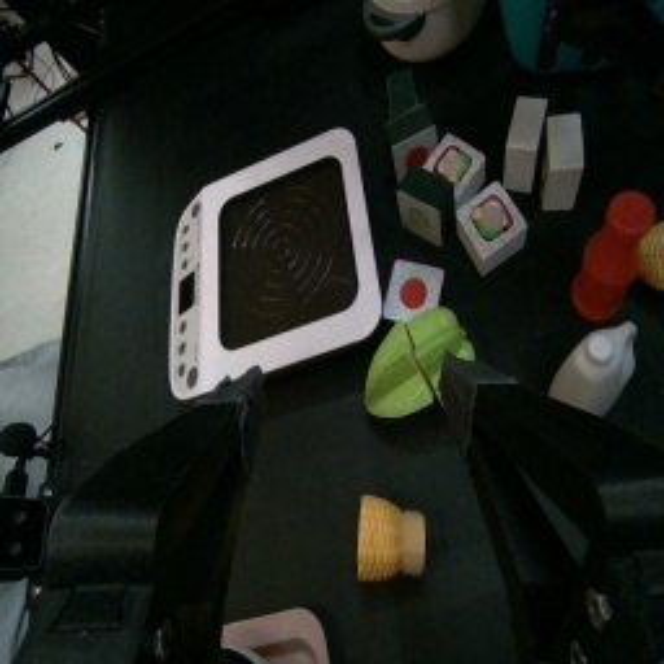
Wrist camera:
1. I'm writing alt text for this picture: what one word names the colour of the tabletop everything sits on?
Black
2. The white kitchen scale at x=271, y=247 and the red bottle at x=618, y=247: which is further from the camera?
the white kitchen scale
3. Estimate the camera's range to the spot at pixel x=473, y=608. (Unit: cm)
24.4 centimetres
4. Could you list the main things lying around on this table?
There's a toy cooktop-like panel, several small blocks, a green leafy-looking toy, a red bottle, a white jug, and a yellow textured piece, among other things.
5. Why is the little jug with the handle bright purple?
It's actually white.
